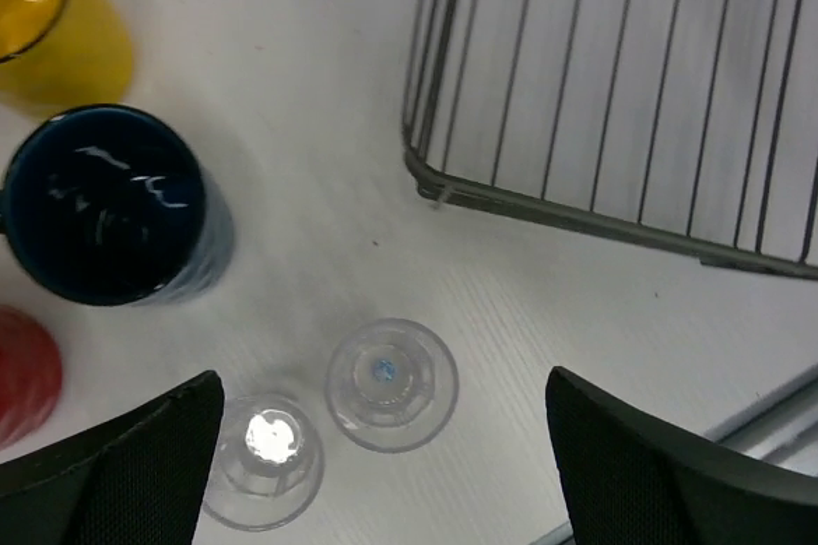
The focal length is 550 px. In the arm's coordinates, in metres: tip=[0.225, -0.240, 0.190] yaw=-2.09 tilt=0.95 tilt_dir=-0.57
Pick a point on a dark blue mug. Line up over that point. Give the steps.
Dark blue mug: pixel (105, 208)
Spot straight below the gripper: (358, 365)
Gap right in the picture ~ -0.139 m
Gap up in the picture ~ 0.085 m
Picture right, in the arm's axes = (cos(yaw), sin(yaw)) = (cos(-2.09), sin(-2.09)) = (-0.496, -0.868)
Picture up, in the arm's axes = (-sin(yaw), cos(yaw)) = (0.868, -0.496)
Move = gap right * picture right + gap up * picture up = -0.139 * (-0.496, -0.868) + 0.085 * (0.868, -0.496) = (0.143, 0.078) m
New position = tip + move = (0.225, -0.240) + (0.143, 0.078) = (0.368, -0.162) m
Length of the move = sqrt(0.143**2 + 0.078**2) = 0.163 m
Already lined up (within 0.02 m)? 0.163 >= 0.02, so no
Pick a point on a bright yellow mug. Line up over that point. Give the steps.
Bright yellow mug: pixel (39, 41)
Spot straight below the gripper: (358, 365)
Gap right in the picture ~ -0.143 m
Gap up in the picture ~ 0.143 m
Picture right, in the arm's axes = (cos(yaw), sin(yaw)) = (cos(-2.09), sin(-2.09)) = (-0.496, -0.868)
Picture up, in the arm's axes = (-sin(yaw), cos(yaw)) = (0.868, -0.496)
Move = gap right * picture right + gap up * picture up = -0.143 * (-0.496, -0.868) + 0.143 * (0.868, -0.496) = (0.195, 0.053) m
New position = tip + move = (0.225, -0.240) + (0.195, 0.053) = (0.420, -0.187) m
Length of the move = sqrt(0.195**2 + 0.053**2) = 0.202 m
Already lined up (within 0.02 m)? 0.202 >= 0.02, so no
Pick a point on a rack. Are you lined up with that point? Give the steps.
Rack: pixel (646, 108)
Spot straight below the gripper: (358, 365)
Gap right in the picture ~ 0.175 m
Gap up in the picture ~ 0.157 m
Picture right, in the arm's axes = (cos(yaw), sin(yaw)) = (cos(-2.09), sin(-2.09)) = (-0.496, -0.868)
Picture up, in the arm's axes = (-sin(yaw), cos(yaw)) = (0.868, -0.496)
Move = gap right * picture right + gap up * picture up = 0.175 * (-0.496, -0.868) + 0.157 * (0.868, -0.496) = (0.049, -0.230) m
New position = tip + move = (0.225, -0.240) + (0.049, -0.230) = (0.274, -0.470) m
Length of the move = sqrt(0.049**2 + (-0.230)**2) = 0.235 m
Lined up (within 0.02 m)? 0.235 >= 0.02, so no
